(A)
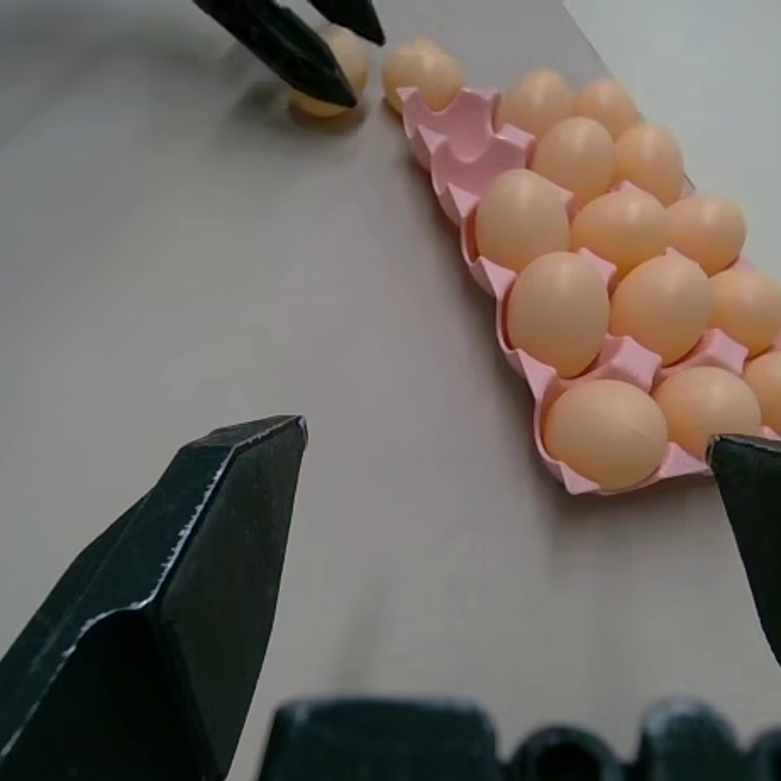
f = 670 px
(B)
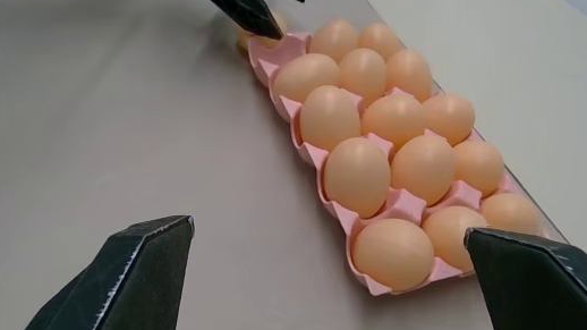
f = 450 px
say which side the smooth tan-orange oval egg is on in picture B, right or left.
Right
